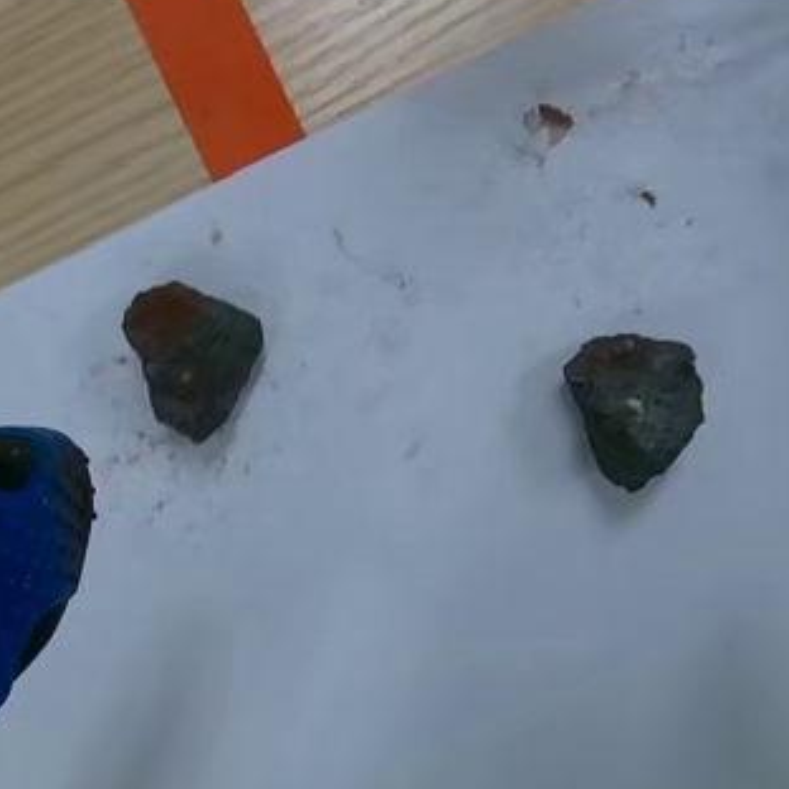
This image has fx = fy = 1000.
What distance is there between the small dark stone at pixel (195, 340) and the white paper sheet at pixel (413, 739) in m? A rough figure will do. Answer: approximately 0.09 m
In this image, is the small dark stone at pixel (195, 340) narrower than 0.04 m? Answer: yep
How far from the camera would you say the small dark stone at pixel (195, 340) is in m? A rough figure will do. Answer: approximately 0.18 m
